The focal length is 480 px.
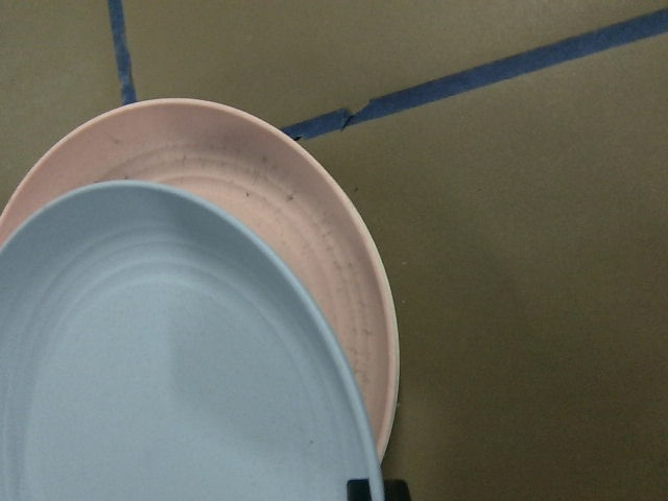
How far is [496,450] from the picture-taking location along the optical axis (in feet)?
0.690

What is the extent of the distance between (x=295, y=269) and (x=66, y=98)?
0.192m

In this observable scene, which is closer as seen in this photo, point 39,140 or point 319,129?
point 319,129

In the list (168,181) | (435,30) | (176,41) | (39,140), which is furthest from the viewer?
(39,140)

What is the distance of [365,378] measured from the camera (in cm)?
21.2

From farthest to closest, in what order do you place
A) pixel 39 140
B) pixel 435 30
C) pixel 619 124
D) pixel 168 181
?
pixel 39 140 > pixel 168 181 > pixel 435 30 > pixel 619 124

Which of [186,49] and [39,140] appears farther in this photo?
[39,140]

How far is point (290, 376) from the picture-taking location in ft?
0.584

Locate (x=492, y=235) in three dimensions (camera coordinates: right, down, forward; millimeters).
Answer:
(70, -6, 216)

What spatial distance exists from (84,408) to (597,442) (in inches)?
8.73

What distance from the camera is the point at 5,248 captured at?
207 mm

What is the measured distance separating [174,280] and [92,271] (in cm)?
4.4

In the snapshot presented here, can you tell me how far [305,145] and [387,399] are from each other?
12.9 cm

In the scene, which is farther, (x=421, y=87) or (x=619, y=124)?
(x=421, y=87)

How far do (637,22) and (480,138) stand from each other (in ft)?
0.257

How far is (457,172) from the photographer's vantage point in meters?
0.222

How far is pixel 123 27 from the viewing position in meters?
0.287

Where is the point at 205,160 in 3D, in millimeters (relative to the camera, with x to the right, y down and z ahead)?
(-66, -45, 243)

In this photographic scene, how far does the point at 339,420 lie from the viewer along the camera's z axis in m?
0.164

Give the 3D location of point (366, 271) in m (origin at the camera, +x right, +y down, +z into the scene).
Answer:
(0.014, 0.010, 0.207)

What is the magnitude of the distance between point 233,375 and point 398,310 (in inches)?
3.21

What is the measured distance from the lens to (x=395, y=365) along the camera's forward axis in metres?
0.197

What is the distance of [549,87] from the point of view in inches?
8.35
